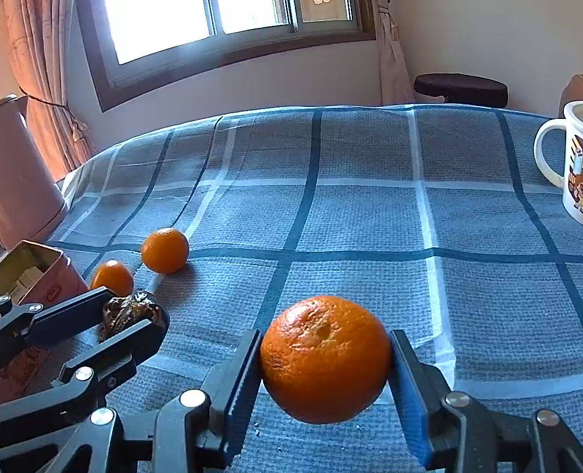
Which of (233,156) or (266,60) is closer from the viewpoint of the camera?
(233,156)

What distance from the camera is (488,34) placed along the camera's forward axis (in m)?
1.531

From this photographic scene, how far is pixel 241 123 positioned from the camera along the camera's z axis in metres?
0.369

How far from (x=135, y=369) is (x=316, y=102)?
185.1 centimetres

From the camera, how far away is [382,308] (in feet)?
0.583

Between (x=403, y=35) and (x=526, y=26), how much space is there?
3.119ft

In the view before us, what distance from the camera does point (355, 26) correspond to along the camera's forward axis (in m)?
1.832

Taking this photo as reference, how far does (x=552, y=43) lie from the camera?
4.018 feet

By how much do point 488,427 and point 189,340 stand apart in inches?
6.75

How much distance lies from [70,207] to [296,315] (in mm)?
515

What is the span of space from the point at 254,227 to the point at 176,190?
140mm

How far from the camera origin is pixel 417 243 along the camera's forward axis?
21.5cm

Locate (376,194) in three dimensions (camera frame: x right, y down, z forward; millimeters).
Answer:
(78, -40, 283)

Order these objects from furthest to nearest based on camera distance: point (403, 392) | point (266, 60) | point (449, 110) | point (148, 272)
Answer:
1. point (266, 60)
2. point (449, 110)
3. point (148, 272)
4. point (403, 392)

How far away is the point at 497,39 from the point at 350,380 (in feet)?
7.883

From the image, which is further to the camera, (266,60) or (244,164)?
(266,60)

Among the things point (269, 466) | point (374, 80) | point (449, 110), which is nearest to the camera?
point (269, 466)

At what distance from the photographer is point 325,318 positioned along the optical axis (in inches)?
3.97

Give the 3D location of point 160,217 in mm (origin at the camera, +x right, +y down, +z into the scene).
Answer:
(-142, -21, 323)

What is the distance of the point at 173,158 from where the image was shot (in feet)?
1.263

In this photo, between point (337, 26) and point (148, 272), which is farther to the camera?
point (337, 26)

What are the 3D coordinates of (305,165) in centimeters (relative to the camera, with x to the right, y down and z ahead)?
(1.4, -7.4, 32.5)

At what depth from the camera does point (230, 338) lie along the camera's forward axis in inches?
7.15
